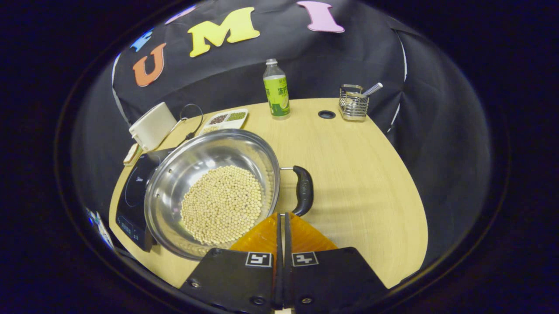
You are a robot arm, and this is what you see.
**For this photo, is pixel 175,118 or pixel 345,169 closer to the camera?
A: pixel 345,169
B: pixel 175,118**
A

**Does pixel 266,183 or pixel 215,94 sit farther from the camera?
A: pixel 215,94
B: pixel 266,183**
A

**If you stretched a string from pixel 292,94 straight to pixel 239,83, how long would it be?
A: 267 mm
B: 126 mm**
A

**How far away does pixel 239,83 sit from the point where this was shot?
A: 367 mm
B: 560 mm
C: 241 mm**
B

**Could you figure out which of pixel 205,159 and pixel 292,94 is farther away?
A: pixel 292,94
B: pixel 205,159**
A

